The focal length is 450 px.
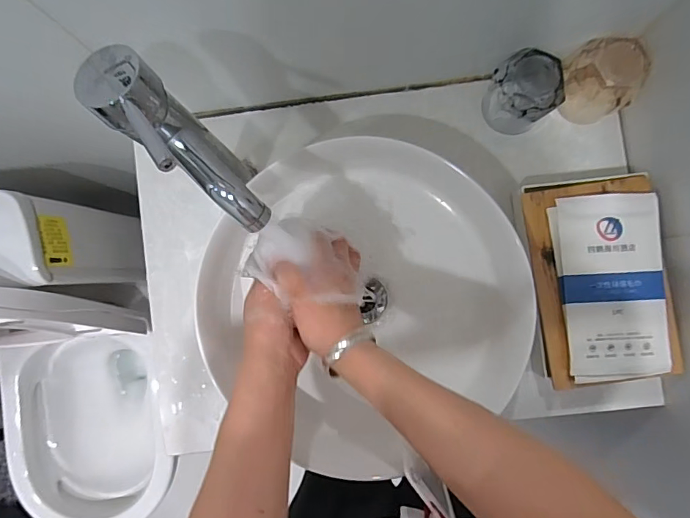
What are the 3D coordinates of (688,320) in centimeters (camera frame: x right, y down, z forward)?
(39.1, 7.0, 50.6)

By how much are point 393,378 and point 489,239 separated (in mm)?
249

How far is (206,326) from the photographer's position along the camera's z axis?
499 mm

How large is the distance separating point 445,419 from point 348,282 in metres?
0.148

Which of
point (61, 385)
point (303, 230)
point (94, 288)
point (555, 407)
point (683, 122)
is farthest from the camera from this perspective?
point (61, 385)

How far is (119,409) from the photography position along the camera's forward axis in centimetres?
109.3

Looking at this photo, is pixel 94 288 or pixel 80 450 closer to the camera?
pixel 94 288

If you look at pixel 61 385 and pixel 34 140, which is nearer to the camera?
pixel 34 140

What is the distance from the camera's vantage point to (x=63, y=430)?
39.40 inches

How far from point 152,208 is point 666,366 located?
2.162 ft

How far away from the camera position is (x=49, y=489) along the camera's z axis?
0.945 meters

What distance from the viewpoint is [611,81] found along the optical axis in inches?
20.74

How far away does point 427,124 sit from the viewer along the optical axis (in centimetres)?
59.3

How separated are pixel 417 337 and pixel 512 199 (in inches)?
8.57

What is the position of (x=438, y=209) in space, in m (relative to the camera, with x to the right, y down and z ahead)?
(0.116, -0.061, 0.550)

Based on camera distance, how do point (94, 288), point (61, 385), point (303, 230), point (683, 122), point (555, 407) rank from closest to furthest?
point (303, 230) < point (683, 122) < point (555, 407) < point (94, 288) < point (61, 385)

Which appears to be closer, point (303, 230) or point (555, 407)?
point (303, 230)

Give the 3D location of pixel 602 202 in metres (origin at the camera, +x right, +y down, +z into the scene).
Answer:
(0.298, -0.066, 0.515)

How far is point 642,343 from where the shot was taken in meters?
0.502

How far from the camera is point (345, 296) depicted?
402 mm

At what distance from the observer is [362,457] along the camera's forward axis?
1.570 feet

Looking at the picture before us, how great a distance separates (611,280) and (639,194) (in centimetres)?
10.6

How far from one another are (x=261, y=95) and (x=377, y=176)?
177 millimetres
